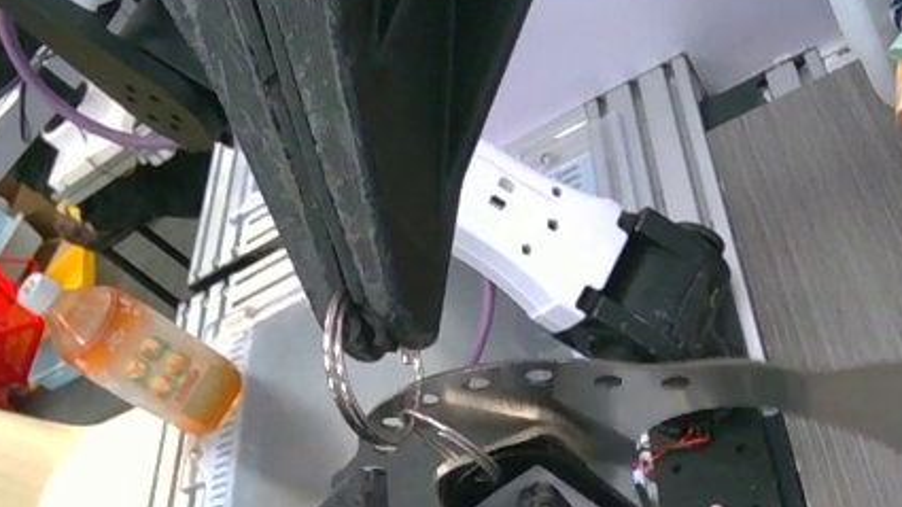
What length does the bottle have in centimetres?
About 20.3 cm
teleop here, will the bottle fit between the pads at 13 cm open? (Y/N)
Y
